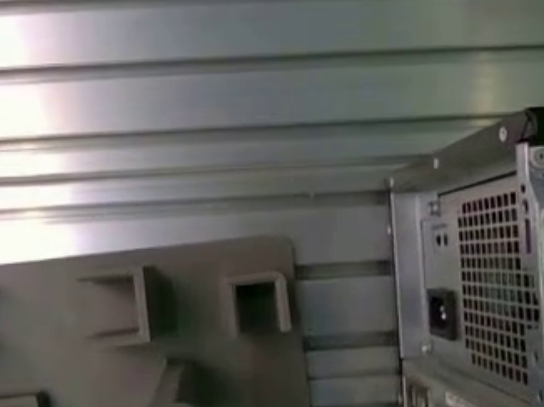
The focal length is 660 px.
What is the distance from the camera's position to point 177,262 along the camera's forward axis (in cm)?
35.5

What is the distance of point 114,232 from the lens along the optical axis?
35.8cm

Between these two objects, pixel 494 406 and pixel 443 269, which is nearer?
pixel 494 406

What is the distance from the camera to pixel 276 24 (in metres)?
0.376

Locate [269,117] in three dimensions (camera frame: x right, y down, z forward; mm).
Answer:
(-2, -47, 372)

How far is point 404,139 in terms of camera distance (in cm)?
37.7

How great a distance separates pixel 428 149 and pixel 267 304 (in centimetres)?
12.5

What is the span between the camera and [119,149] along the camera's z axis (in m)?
0.363

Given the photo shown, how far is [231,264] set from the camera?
35.7 cm

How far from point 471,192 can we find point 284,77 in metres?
0.132

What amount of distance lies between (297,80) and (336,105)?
26 mm

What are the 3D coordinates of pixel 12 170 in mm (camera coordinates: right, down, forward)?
(-143, -18, 356)

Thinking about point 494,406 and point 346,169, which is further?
point 346,169

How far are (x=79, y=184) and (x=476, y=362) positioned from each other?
22.1 centimetres

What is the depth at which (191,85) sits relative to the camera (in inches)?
14.55

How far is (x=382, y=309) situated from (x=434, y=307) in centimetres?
3.6

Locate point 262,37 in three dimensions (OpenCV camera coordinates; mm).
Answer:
(-6, -92, 375)

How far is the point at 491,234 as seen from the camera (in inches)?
10.74

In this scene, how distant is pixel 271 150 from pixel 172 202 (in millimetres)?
62

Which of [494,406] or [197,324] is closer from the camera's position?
[494,406]

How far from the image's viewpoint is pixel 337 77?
0.377 m
